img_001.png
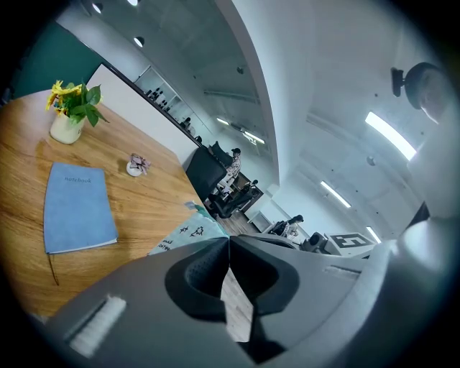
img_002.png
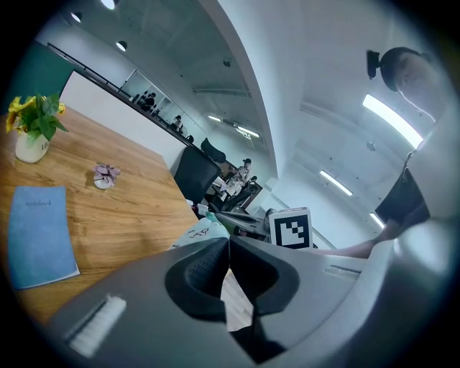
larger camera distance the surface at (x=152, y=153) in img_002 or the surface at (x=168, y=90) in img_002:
The surface at (x=168, y=90) in img_002
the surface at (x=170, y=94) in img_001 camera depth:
4.3 m
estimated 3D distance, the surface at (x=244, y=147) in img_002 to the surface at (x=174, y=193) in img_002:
5.1 m
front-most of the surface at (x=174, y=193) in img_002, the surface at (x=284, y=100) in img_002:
The surface at (x=174, y=193) in img_002
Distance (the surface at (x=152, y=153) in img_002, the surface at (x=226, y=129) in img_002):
5.3 m
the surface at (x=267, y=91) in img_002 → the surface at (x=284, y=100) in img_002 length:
0.7 m
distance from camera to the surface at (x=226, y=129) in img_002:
5.4 m
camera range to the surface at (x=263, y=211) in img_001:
4.5 m
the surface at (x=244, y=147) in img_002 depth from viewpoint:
5.2 m
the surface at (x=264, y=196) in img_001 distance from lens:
4.7 m
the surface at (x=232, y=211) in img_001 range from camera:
2.1 m
